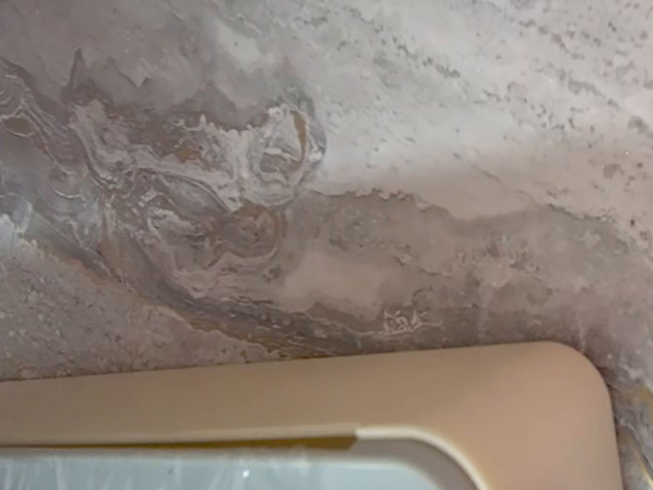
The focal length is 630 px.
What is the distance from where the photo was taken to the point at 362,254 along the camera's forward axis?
176 millimetres

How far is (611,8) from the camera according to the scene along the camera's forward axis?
0.124m

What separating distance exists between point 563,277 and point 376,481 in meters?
0.065

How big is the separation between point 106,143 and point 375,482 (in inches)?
6.70

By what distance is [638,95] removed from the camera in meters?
0.122

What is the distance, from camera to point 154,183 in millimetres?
228

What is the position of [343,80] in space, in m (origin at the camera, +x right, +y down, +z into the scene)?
(0.006, -0.039, 0.174)

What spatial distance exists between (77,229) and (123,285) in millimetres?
26

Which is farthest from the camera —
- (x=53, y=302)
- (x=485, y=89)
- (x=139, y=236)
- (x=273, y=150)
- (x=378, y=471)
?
(x=53, y=302)

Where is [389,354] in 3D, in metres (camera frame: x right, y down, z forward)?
(0.017, 0.027, 0.168)

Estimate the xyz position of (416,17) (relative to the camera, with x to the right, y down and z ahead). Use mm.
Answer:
(22, -50, 157)

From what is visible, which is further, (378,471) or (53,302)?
(53,302)

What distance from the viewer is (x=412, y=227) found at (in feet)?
0.539

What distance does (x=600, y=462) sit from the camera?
0.396ft

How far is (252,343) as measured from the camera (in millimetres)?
208

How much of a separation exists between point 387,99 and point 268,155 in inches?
1.69

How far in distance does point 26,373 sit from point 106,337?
5.2cm

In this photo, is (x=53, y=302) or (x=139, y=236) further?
(x=53, y=302)

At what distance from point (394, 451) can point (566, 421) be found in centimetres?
3.8

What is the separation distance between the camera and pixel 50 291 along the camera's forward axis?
0.892 feet

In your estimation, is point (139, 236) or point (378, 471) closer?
point (378, 471)

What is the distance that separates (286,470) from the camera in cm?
11.1

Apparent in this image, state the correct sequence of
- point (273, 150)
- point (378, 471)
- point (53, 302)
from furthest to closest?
point (53, 302) → point (273, 150) → point (378, 471)
